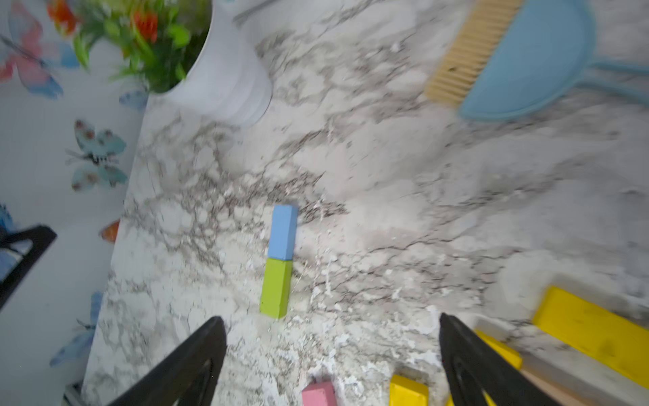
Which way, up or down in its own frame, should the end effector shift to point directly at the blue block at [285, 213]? down
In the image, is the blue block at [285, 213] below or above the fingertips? above
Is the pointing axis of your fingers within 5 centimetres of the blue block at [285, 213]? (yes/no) no
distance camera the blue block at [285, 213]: 27.7 centimetres
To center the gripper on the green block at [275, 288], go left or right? left
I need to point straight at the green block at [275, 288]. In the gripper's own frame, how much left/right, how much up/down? 6.0 centimetres to the left; 11.4 centimetres down
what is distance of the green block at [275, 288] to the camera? 26.4 centimetres
